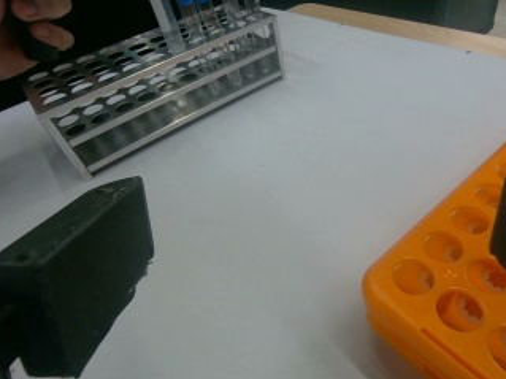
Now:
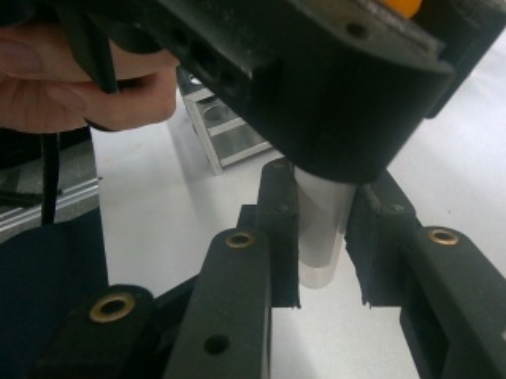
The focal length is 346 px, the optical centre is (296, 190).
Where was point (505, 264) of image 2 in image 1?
[295, 187]
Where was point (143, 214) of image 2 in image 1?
[22, 221]
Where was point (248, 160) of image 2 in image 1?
[115, 164]
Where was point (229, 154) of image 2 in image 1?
[95, 160]
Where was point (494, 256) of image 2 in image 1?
[289, 185]
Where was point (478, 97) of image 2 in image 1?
[290, 91]
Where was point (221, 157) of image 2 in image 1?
[88, 164]
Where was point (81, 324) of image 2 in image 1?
on the gripper
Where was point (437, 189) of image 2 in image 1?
[255, 154]
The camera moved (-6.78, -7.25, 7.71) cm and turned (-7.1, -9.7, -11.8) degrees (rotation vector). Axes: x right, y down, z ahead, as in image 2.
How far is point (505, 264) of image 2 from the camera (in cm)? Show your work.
Match in image 1: (295, 187)
Lens distortion: small
With the camera's turn undone = (295, 187) rotated by (7.1, 9.7, 11.8) degrees = (359, 150)
Disparity in x = 359 − 505 = -146 px
Pixels from centre = 359 − 296 = 63 px
Depth = (focal length × move right − pixels from centre × move ahead) / disparity = (346 × (-6.78) − 63 × 7.71) / (-146) = (-2345.88 − 485.73) / (-146) = -2831.61 / (-146) = 19.4 cm
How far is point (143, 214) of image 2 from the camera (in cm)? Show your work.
Match in image 1: (22, 221)
Lens distortion: small
With the camera's turn undone = (22, 221) rotated by (7.1, 9.7, 11.8) degrees = (109, 132)
Disparity in y = 132 − 214 = -82 px
Pixels from centre = 132 − 190 = -58 px
Depth = (focal length × move down − pixels from centre × move ahead) / disparity = (346 × (-7.25) − (-58) × 7.71) / (-82) = (-2508.5 − (-447.18)) / (-82) = -2061.32 / (-82) = 25.1 cm
